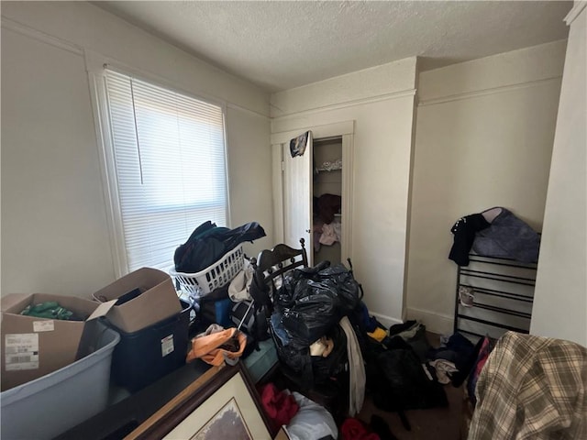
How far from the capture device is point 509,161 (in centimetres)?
190

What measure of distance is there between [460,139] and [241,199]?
212 cm

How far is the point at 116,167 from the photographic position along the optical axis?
1.49m

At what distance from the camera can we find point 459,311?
7.25 ft

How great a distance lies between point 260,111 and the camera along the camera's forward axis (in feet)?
8.39

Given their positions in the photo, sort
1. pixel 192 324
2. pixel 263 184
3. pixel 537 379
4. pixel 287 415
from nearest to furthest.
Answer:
pixel 537 379, pixel 287 415, pixel 192 324, pixel 263 184

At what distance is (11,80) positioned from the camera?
1.10 m

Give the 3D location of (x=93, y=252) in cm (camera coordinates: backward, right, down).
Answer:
(-142, -123, 20)

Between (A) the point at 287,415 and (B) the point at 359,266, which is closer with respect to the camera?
(A) the point at 287,415

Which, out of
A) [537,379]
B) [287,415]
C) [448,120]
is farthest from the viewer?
[448,120]

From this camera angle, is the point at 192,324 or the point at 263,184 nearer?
the point at 192,324

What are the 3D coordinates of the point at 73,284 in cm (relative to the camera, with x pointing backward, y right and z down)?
(-135, -128, 38)

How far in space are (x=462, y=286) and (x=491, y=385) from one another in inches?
65.0

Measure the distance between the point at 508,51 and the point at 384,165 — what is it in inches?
47.9

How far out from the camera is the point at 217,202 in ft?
7.21

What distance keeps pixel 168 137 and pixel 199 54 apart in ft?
2.39

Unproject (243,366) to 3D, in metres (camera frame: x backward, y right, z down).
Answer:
(-1.15, -0.25, 0.73)

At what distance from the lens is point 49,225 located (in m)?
1.25

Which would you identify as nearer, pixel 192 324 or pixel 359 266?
pixel 192 324

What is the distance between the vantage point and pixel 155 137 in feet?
5.54

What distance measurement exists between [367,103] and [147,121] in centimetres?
183

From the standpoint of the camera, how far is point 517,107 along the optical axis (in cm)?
183

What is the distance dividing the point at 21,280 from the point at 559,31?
11.7ft
